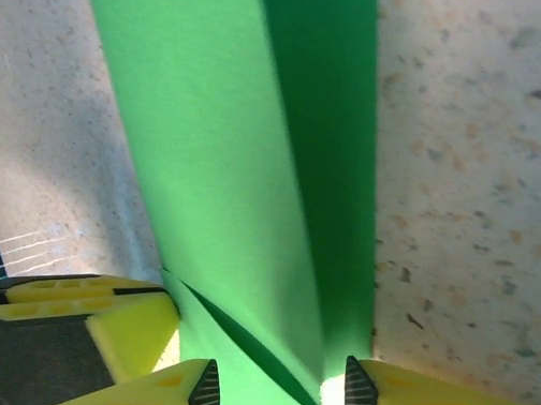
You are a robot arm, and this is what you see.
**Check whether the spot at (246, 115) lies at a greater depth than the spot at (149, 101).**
No.

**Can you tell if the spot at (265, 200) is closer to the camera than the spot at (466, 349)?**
No.

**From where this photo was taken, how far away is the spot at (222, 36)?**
9.6cm.

